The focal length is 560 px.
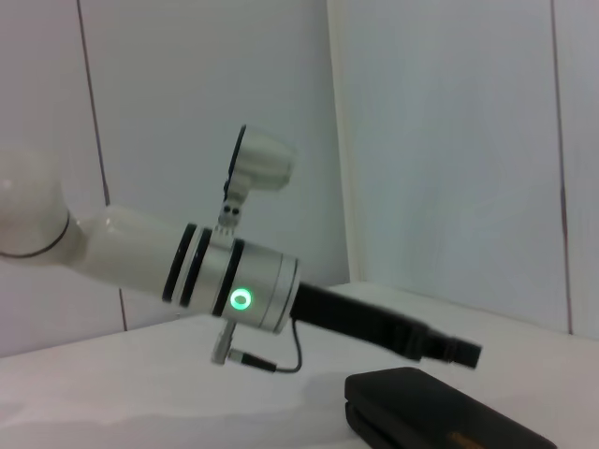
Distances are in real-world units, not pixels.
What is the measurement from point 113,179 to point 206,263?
47.2cm

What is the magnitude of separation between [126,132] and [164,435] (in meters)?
0.442

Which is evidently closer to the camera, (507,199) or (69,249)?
(69,249)

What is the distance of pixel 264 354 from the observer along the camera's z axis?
67.2 centimetres

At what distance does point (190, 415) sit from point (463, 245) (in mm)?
420

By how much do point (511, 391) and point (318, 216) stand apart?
19.46 inches

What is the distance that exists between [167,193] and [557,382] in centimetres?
55.6

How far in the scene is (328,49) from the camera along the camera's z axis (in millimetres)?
939

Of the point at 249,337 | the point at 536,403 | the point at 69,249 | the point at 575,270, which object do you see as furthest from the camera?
the point at 249,337

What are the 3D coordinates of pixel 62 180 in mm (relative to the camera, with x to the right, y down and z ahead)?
(-321, -61, 753)

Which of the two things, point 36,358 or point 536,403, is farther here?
point 36,358

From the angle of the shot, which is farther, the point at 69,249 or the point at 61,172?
the point at 61,172

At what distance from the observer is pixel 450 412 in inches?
16.31

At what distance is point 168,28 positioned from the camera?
0.796m

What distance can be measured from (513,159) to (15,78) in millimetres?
612

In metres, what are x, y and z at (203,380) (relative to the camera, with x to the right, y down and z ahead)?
(-0.109, 0.165, 0.610)

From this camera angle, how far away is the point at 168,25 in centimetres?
79.6

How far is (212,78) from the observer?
83.7cm

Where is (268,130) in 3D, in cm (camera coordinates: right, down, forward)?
(-5.9, -15.1, 89.4)

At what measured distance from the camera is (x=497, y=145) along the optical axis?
2.216 ft

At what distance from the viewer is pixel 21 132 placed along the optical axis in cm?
72.2

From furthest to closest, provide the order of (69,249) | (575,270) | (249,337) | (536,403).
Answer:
1. (249,337)
2. (575,270)
3. (536,403)
4. (69,249)

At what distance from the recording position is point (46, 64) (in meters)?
0.726
